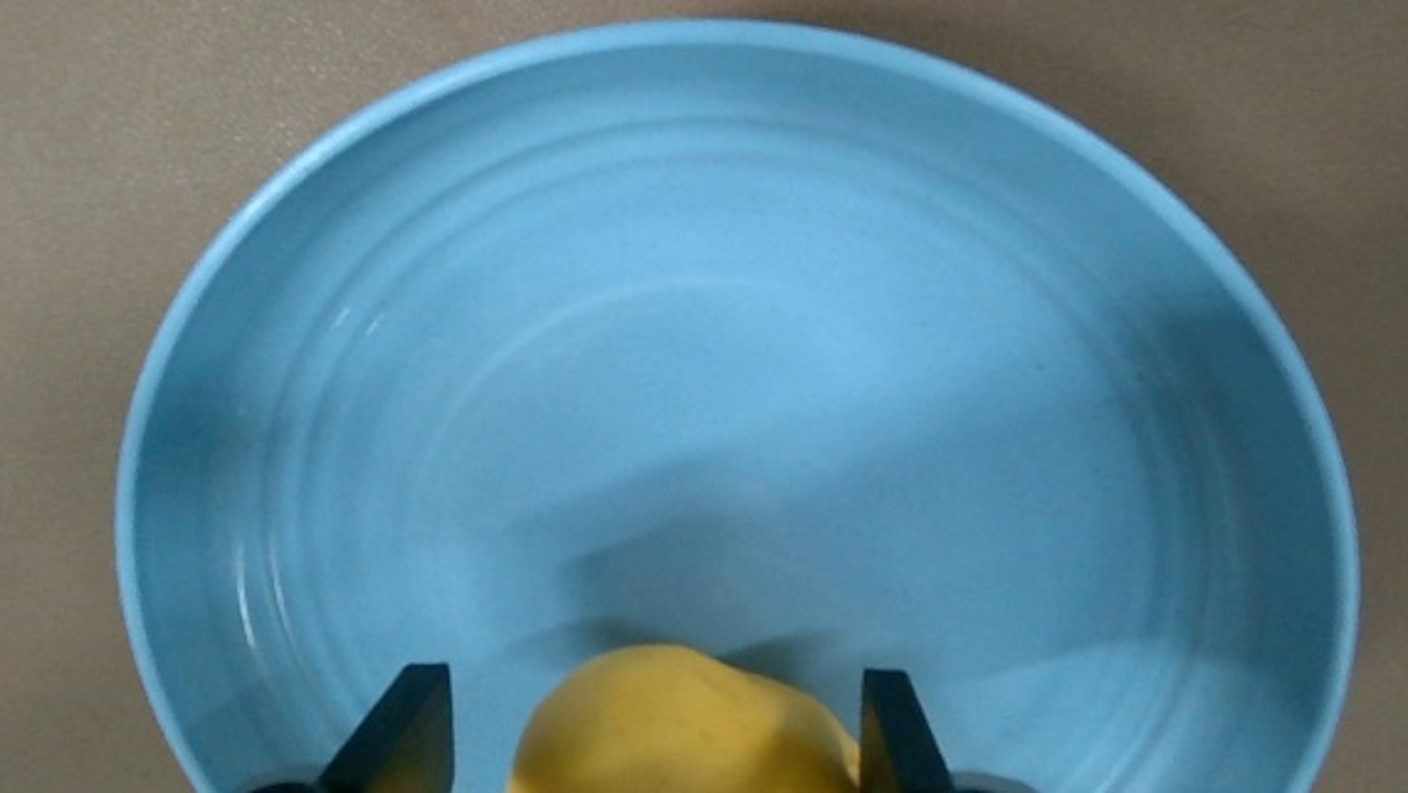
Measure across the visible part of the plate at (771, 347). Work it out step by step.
Physical size ≈ 18.5 cm
Edge pixels: (120, 542), (1317, 397)
Apparent size = √((1317 − 120)² + (542 − 397)²) = 1206 px
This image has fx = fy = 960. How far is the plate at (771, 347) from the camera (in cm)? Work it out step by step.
Depth = focal length × physical size ÷ apparent size = 960 × 18.5 ÷ 1206 = 14.7 cm
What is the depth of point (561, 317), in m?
0.16
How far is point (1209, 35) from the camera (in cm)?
14.3
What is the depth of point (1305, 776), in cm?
15.2
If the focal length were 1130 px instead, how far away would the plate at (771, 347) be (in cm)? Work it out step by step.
Depth = focal length × physical size ÷ apparent size = 1130 × 18.5 ÷ 1206 = 17.3 cm
